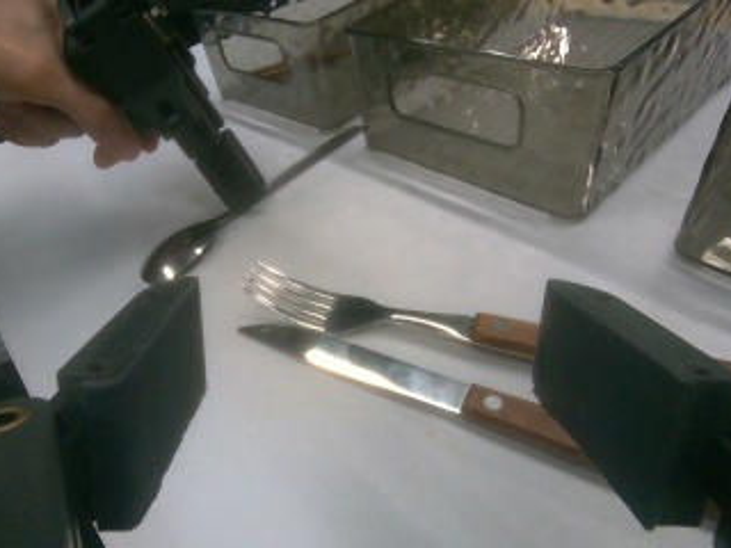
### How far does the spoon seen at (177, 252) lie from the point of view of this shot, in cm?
Roughly 27.6 cm.

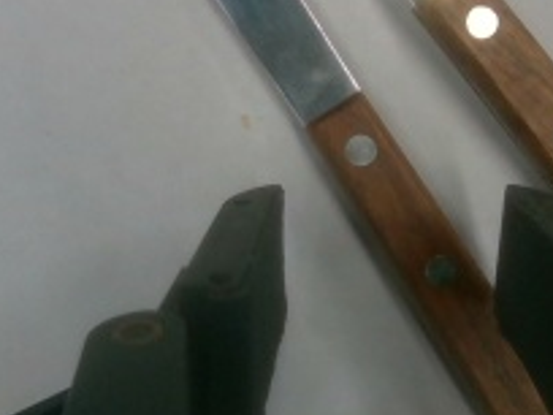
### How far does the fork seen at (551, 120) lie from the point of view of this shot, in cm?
Roughly 10.7 cm.

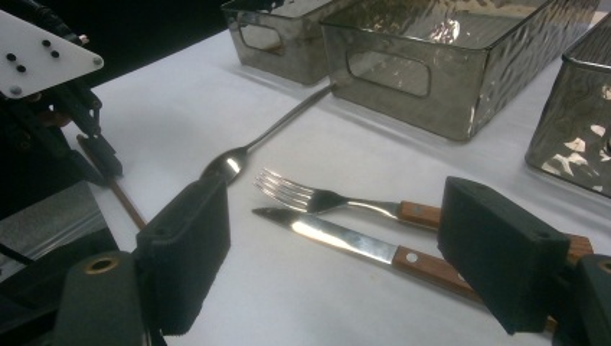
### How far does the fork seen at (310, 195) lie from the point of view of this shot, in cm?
Roughly 23.4 cm.

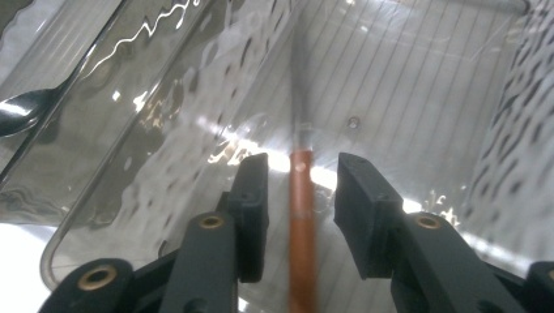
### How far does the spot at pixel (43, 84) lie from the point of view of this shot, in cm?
Roughly 22.1 cm.

